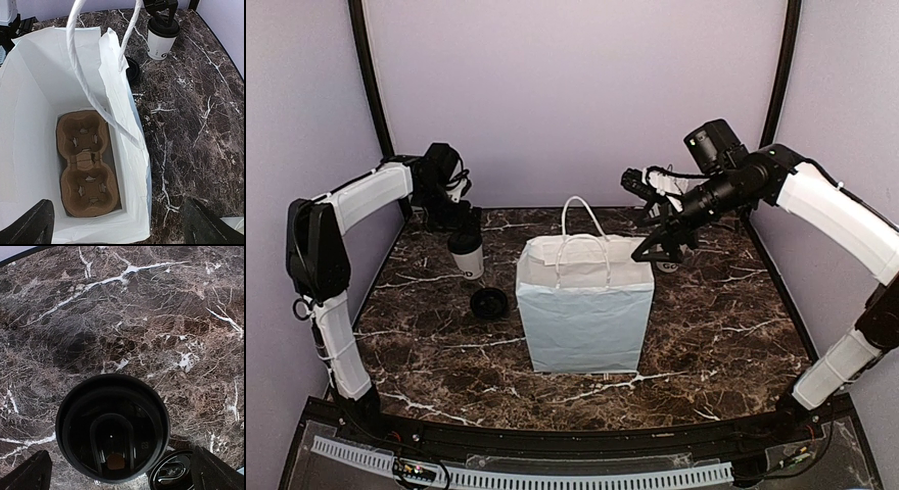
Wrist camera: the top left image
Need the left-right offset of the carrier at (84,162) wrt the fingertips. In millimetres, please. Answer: The TCP must translate sideways to align with the carrier at (84,162), by 65 millimetres left.
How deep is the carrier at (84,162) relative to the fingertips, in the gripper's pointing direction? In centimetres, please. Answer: The approach-axis offset between the TCP and the carrier at (84,162) is 20 centimetres.
